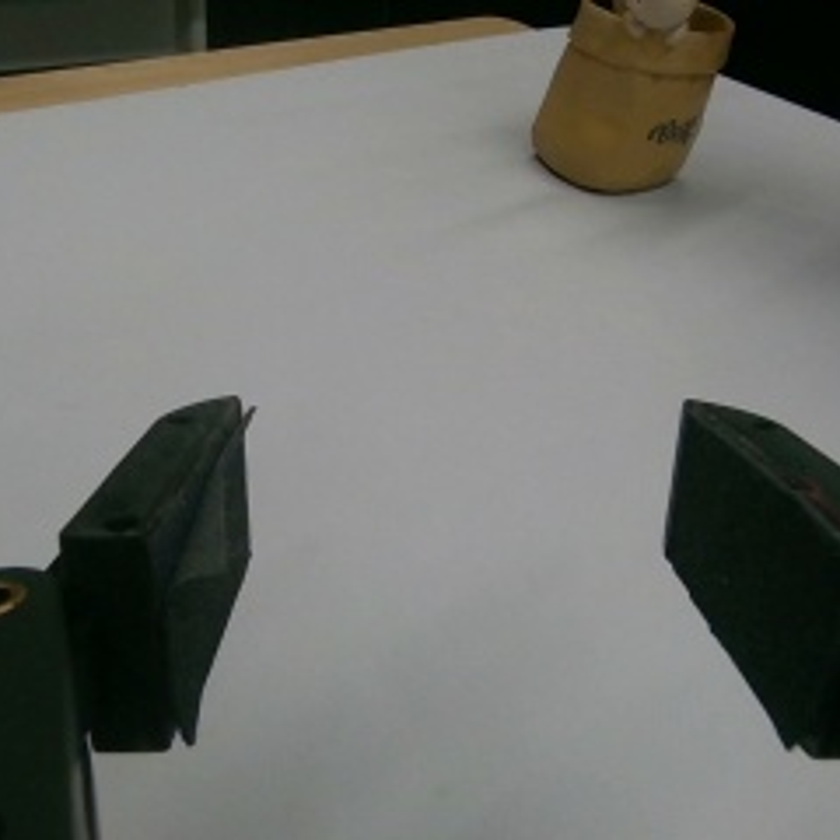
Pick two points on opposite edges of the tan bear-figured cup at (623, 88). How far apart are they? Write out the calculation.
True size ≈ 7.7 cm
Endpoints: (557, 63), (701, 118)
Size in the image = √((701 − 557)² + (118 − 63)²) = 154 px
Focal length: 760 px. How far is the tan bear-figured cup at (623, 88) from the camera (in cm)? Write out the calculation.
Depth = focal length × true size / size in the image = 760 × 7.7 / 154 = 38.0 cm
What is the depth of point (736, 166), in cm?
44.4
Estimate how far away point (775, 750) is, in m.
0.177
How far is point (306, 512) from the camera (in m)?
0.211
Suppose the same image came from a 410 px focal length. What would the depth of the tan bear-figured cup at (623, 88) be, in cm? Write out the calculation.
Depth = focal length × true size / size in the image = 410 × 7.7 / 154 = 20.5 cm
